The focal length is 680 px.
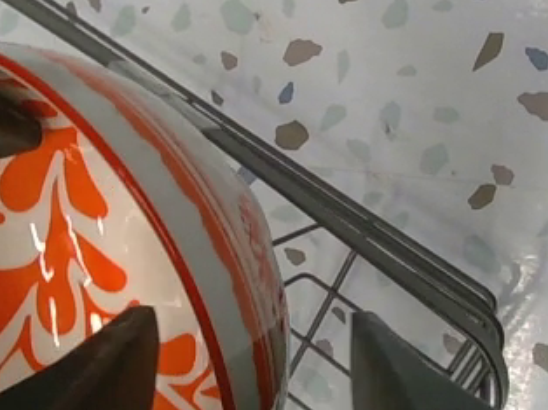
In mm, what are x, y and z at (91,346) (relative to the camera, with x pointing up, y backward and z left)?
(-24, -114, 30)

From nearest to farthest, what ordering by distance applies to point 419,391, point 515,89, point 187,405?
1. point 419,391
2. point 187,405
3. point 515,89

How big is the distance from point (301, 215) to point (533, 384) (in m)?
0.132

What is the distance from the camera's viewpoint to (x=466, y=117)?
290 mm

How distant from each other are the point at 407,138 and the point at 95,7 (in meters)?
0.199

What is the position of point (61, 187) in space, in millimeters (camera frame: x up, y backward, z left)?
(4, -172, 53)

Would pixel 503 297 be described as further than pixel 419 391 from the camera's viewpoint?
Yes

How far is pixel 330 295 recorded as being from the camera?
337 millimetres

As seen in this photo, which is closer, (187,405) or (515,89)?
(187,405)

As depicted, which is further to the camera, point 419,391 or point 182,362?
point 182,362

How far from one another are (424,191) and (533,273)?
0.058 metres

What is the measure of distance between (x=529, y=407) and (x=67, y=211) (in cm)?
22.2

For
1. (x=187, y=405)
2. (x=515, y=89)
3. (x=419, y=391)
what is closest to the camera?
(x=419, y=391)

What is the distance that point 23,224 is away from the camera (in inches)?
6.92

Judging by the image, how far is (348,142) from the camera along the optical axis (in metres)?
0.321

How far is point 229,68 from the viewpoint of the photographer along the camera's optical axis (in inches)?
13.71

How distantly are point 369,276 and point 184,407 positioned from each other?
17.8 cm

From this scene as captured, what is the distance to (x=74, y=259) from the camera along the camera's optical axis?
0.179m

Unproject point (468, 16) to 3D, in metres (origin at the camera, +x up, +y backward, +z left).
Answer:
(0.079, -0.284, -0.082)

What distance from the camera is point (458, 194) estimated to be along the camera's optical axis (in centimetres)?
29.7

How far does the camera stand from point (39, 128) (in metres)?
0.151

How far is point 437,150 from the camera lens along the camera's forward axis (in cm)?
29.9

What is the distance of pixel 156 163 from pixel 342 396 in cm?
25.9
